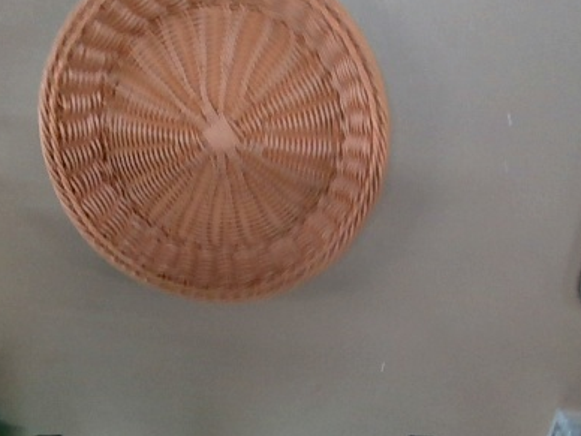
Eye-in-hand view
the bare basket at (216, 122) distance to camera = 52.5 centimetres
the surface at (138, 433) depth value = 64.1 centimetres
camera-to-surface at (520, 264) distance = 56.8 centimetres
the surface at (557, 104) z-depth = 52.4 centimetres
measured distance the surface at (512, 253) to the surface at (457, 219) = 6.7 centimetres
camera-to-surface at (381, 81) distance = 47.3 centimetres
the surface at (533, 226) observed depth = 55.7 centimetres
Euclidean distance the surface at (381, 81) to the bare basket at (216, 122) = 15.0 centimetres
